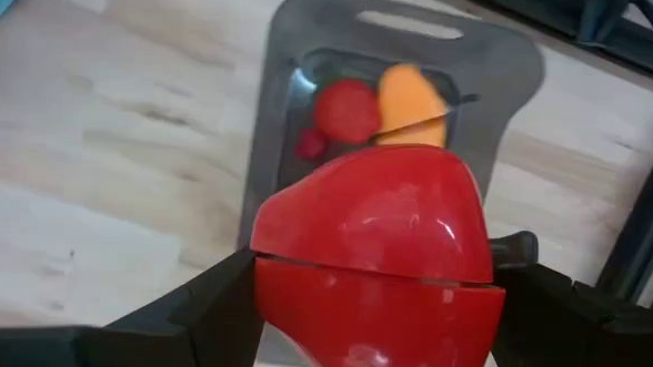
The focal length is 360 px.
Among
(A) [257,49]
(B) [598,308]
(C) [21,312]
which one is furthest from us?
(C) [21,312]

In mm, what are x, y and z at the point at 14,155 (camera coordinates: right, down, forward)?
(-216, -19, 251)

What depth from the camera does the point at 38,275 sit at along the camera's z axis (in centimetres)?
26.5

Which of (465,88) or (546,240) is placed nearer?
(465,88)

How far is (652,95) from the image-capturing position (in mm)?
266

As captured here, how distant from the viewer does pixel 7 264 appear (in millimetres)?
263

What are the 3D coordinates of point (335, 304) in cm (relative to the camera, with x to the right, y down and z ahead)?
(0.2, 2.6, 7.5)

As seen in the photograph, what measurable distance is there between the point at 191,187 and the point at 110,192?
5.7 centimetres

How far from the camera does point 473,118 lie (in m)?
0.263

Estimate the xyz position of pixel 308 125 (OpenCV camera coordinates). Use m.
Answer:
(-0.013, -0.041, 0.258)

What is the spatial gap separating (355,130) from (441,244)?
0.515ft

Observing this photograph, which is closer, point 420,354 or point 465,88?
point 420,354

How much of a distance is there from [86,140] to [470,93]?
0.274m

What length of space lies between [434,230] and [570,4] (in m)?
0.258

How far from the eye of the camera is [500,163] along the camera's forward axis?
0.883ft

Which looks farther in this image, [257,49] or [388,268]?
[257,49]

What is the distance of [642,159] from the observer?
27.4cm

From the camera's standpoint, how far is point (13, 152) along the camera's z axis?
0.251 meters

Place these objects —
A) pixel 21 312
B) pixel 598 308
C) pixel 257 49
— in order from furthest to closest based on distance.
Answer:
pixel 21 312
pixel 257 49
pixel 598 308

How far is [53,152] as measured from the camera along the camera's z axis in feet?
0.828

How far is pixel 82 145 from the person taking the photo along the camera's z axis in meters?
0.253

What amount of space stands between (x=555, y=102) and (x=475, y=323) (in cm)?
25.4

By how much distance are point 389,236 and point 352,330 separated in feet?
0.069
